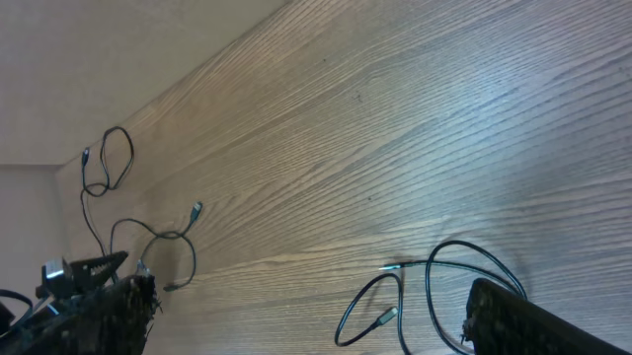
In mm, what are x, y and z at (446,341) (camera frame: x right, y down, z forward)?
(170, 211, 404)

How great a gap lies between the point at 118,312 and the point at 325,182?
40.9 centimetres

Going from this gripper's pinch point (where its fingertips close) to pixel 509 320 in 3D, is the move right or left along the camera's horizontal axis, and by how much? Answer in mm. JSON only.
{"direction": "right", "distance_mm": 47}

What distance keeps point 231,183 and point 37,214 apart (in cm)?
69.2

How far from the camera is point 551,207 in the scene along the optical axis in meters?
0.343

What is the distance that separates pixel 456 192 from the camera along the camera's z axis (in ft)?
1.281

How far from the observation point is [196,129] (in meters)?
0.616

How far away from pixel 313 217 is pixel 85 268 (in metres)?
0.371

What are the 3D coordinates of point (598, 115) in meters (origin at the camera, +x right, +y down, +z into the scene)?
(0.289, -0.060, 0.321)

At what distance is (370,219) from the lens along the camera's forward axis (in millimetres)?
447

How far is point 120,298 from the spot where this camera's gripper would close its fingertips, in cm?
5.0

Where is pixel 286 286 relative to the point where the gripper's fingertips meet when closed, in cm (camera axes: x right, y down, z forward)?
(-4.3, 14.7, 43.0)

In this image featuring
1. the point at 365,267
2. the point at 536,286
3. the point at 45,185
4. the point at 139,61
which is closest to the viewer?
the point at 536,286

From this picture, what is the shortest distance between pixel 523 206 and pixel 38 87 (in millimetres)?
750

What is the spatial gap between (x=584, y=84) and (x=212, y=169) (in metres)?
0.545

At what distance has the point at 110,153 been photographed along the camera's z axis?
77.2 centimetres

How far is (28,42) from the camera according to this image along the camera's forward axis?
17.35 inches

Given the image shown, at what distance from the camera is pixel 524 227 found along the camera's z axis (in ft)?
1.169

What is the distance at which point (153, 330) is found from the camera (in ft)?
2.352

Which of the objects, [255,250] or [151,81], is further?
[151,81]

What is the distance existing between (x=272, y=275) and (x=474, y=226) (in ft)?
1.064

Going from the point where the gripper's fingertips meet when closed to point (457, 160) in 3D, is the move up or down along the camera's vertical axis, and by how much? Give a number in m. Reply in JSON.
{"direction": "up", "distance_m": 0.053}

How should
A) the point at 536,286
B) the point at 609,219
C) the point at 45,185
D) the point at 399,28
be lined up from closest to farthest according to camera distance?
1. the point at 609,219
2. the point at 536,286
3. the point at 399,28
4. the point at 45,185

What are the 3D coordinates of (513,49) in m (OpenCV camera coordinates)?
(0.224, -0.140, 0.354)

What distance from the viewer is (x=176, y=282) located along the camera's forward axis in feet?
2.188

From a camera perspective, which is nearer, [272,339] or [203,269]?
[272,339]
